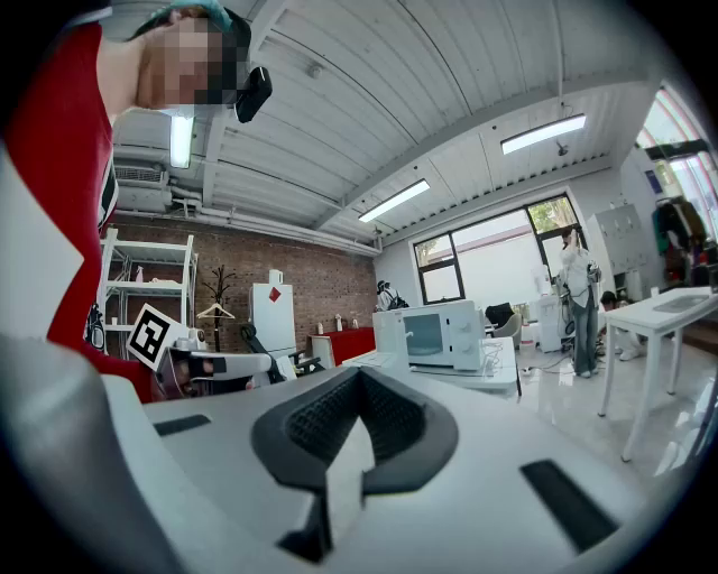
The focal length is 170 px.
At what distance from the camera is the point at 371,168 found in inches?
79.81

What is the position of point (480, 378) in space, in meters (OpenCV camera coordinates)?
(0.391, 0.302, 0.443)

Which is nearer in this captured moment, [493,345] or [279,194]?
[493,345]

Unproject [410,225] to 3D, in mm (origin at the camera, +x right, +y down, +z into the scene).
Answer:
(1150, -1382, 3712)

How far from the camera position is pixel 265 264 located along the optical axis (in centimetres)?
257.4

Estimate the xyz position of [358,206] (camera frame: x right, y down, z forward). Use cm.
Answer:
(-3.1, -140.7, 286.2)

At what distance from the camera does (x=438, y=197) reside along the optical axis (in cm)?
273.3

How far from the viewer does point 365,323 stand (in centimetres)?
390.2

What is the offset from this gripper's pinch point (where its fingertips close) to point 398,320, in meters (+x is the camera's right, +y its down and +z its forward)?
(0.119, 0.047, 0.373)

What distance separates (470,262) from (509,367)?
3.241m

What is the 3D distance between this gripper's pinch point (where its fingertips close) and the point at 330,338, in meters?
2.507

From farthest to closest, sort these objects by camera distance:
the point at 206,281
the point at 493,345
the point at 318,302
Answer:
the point at 318,302 > the point at 206,281 > the point at 493,345

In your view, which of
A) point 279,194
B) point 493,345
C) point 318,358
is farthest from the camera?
point 279,194

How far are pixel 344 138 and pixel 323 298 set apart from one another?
103.29 inches

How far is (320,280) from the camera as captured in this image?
328.0 cm

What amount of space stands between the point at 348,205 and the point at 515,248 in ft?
10.299

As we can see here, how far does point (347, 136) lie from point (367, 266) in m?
3.069

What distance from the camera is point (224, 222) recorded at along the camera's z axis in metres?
1.997

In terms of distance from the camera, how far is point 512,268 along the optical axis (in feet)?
8.329

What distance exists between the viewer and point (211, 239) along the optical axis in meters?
2.017

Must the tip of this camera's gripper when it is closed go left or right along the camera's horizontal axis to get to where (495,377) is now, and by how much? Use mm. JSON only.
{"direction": "right", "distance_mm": 441}

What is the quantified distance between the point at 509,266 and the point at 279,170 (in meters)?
4.089

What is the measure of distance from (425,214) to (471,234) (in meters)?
1.056

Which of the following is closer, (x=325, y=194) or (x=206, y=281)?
(x=206, y=281)

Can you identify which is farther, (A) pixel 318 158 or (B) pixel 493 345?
(A) pixel 318 158

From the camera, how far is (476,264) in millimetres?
3019

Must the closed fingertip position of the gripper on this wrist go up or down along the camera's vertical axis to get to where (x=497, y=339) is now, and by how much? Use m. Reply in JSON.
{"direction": "down", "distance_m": 0.255}
